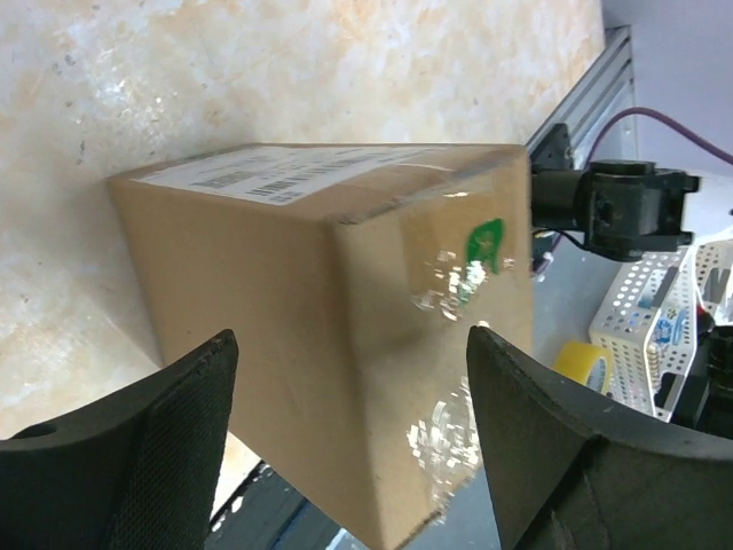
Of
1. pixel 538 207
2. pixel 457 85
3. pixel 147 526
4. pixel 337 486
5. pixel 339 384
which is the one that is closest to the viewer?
pixel 147 526

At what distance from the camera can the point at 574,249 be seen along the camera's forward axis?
661 mm

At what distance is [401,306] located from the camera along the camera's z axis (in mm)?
141

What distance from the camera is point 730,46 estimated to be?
59.8cm

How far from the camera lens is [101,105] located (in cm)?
23.5

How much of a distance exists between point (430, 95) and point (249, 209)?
298mm

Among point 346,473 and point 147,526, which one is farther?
point 346,473

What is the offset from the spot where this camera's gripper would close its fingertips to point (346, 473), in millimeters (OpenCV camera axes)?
(-3, 45, 11)

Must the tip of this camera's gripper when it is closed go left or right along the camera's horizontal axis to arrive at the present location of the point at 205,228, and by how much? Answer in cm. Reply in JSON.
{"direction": "left", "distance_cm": 5.5}

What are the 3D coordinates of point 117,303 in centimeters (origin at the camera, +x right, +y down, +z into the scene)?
(-13.2, 1.5, 25.8)

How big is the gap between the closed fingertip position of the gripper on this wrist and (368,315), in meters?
0.018

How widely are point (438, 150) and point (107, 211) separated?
0.170 meters

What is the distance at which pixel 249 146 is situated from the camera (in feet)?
0.917

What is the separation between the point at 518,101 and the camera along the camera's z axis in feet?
1.650

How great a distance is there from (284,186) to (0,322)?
0.528 feet

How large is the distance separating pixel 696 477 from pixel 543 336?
62.3cm

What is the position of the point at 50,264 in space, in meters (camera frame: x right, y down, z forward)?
(-0.151, -0.005, 0.232)

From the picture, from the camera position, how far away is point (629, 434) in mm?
71

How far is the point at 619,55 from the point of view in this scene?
0.655m

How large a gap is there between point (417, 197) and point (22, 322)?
0.669ft

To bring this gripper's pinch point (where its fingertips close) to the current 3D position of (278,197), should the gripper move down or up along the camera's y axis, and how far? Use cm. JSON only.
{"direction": "up", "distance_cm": 4.3}

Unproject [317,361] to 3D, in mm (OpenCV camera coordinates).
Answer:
(-15, 26, 149)

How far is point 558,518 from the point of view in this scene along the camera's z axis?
0.086 meters

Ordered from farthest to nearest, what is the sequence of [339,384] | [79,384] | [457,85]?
[457,85] → [79,384] → [339,384]

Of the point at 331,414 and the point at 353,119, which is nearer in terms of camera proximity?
the point at 331,414

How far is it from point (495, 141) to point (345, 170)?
1.159ft

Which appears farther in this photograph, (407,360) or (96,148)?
(96,148)
